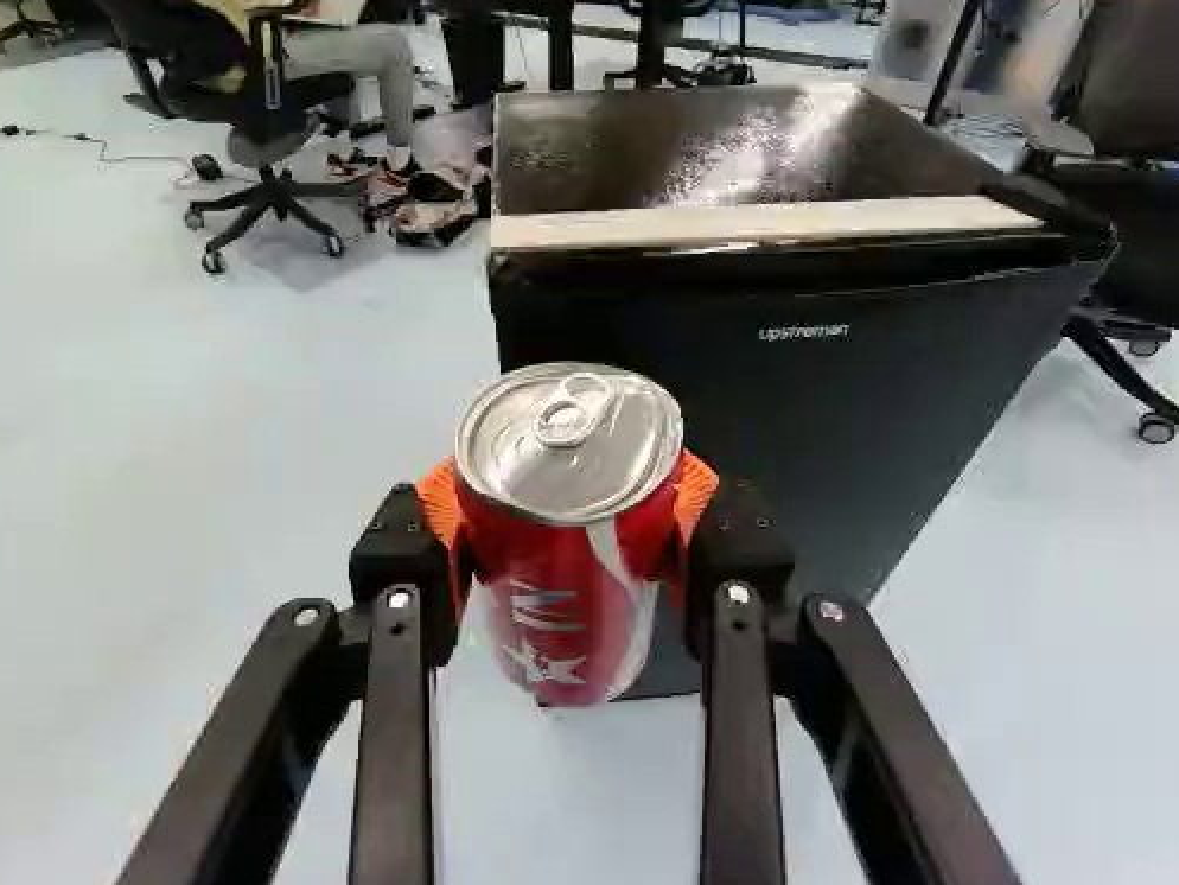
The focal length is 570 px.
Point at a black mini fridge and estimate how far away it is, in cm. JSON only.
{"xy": [798, 257], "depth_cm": 40.5}
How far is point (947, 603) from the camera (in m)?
1.016
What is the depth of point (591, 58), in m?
4.102
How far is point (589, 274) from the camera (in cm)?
38.6
